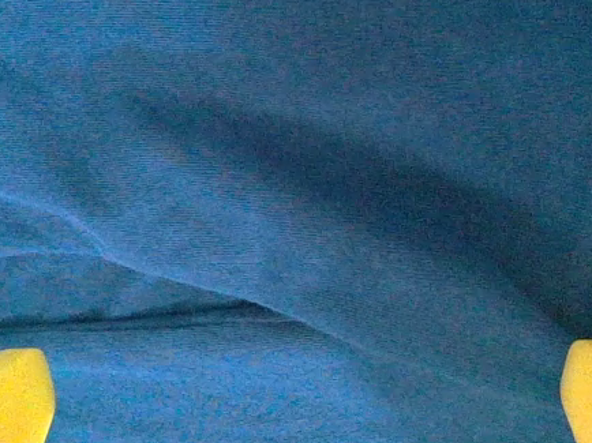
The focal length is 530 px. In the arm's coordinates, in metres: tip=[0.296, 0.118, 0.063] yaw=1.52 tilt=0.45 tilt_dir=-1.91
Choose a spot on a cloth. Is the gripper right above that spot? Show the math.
Cloth: pixel (273, 251)
Spot straight below the gripper: (368, 280)
Offset right in the picture: about -0.023 m
Offset up in the picture: about 0.004 m
Picture right, in the arm's axes = (cos(yaw), sin(yaw)) = (cos(1.52), sin(1.52)) = (0.051, 0.999)
Picture up, in the arm's axes = (-sin(yaw), cos(yaw)) = (-0.999, 0.051)
Move = offset right * picture right + offset up * picture up = -0.023 * (0.051, 0.999) + 0.004 * (-0.999, 0.051) = (-0.005, -0.023) m
Goal = tip + move = (0.296, 0.118) + (-0.005, -0.023) = (0.291, 0.095) m
Length of the move = sqrt((-0.005)^2 + (-0.023)^2) = 0.024 m
Lined up (within 0.02 m)? 0.024 >= 0.02, so no
